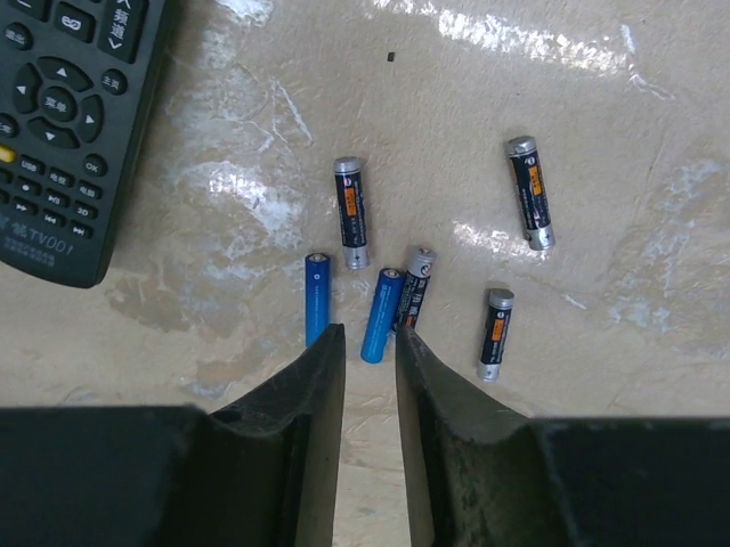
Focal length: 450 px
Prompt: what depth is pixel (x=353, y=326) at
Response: 199 mm

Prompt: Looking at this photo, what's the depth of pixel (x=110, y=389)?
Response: 222 mm

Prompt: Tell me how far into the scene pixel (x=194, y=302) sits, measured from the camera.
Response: 197 mm

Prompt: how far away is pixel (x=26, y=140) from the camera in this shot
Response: 146 mm

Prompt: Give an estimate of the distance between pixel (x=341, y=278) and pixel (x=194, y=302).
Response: 67 mm

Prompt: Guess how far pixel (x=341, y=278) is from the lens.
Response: 189 mm

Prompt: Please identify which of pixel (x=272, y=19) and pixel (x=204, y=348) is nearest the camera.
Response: pixel (x=272, y=19)

